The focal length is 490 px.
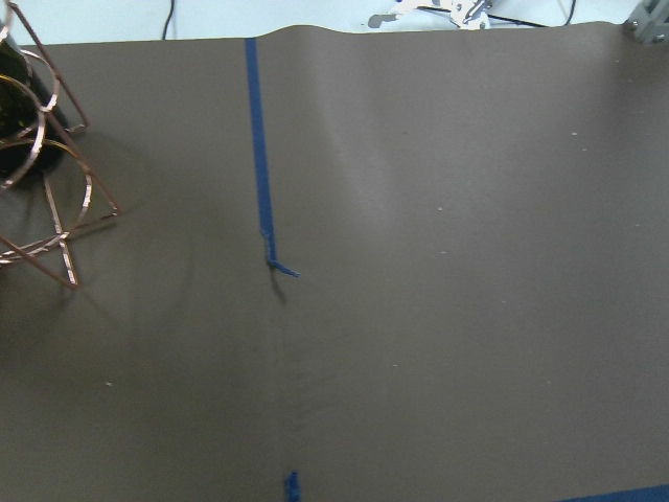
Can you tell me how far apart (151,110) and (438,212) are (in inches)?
9.68

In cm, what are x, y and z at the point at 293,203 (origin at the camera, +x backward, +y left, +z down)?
(-36.8, 3.2, -3.8)

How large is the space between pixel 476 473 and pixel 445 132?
258 millimetres

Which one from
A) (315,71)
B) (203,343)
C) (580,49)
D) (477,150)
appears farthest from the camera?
(580,49)

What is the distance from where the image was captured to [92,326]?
12.60 inches

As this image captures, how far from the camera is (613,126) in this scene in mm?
416

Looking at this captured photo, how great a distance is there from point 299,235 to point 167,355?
0.12m

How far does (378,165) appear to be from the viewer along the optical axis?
1.265 feet

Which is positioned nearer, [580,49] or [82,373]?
[82,373]

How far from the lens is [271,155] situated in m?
0.39

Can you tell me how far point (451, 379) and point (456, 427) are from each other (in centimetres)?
3.0

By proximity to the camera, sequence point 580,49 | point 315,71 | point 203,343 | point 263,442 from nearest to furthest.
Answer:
point 263,442 → point 203,343 → point 315,71 → point 580,49

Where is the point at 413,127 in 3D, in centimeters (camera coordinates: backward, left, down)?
(-40.4, -6.5, -10.5)

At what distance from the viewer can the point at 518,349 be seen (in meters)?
0.33

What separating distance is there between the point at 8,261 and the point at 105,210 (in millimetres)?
71

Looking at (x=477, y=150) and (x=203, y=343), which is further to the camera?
(x=477, y=150)

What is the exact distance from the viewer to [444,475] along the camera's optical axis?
294mm

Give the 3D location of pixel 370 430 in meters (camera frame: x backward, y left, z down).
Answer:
(-0.303, -0.022, 0.110)

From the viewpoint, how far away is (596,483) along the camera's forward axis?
0.973ft

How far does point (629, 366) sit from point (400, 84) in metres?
0.28

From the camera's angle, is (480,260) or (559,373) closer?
(559,373)

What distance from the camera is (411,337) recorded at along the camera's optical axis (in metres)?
0.33

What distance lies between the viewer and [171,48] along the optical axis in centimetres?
42.7
